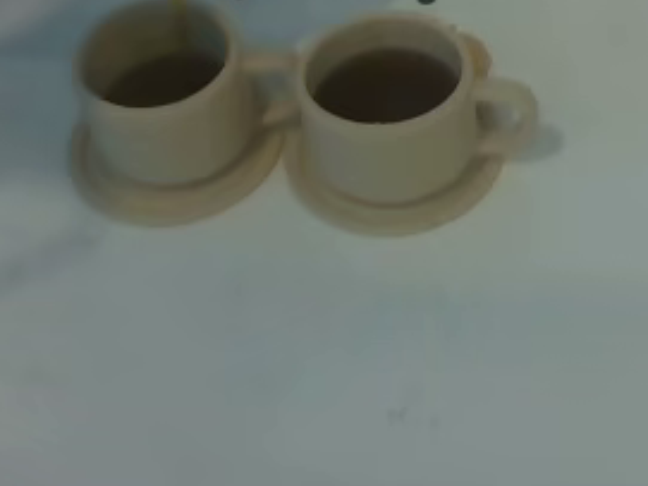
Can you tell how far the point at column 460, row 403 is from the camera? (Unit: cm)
About 38.1 cm.
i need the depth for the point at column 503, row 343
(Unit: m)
About 0.391 m.
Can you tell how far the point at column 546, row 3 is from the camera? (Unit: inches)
About 18.6 in.
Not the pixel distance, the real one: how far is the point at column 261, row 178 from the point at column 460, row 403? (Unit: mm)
About 100 mm.
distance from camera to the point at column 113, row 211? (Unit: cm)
About 43.9 cm.
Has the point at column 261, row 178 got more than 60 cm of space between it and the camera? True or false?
False.
